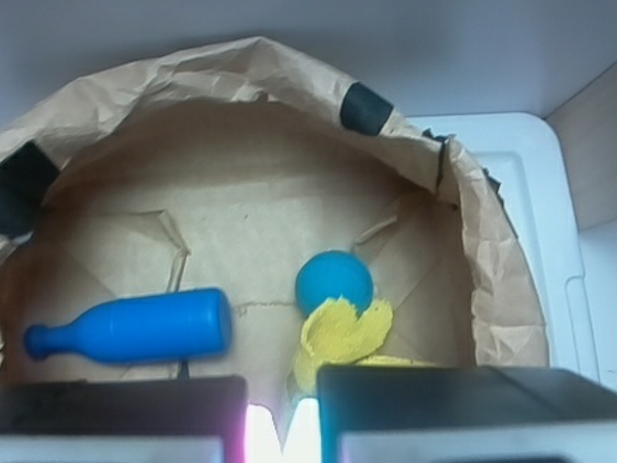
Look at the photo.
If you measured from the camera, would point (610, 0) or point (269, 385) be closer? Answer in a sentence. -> From the camera's viewpoint, the closer of point (610, 0) and point (269, 385) is point (610, 0).
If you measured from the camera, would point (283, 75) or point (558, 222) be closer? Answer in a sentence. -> From the camera's viewpoint, the closer of point (283, 75) and point (558, 222) is point (283, 75).
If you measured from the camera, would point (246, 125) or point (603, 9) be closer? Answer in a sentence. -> From the camera's viewpoint, the closer of point (246, 125) and point (603, 9) is point (603, 9).
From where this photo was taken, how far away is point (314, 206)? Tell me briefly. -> The depth at point (314, 206) is 27.8cm.
